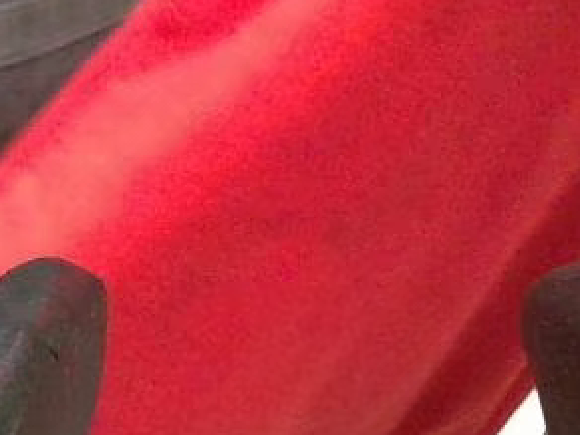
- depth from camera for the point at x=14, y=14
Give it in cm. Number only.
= 53.6
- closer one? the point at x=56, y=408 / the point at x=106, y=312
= point at x=56, y=408
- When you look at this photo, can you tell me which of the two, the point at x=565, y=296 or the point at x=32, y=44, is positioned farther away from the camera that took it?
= point at x=32, y=44
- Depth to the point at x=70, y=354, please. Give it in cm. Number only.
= 8.2
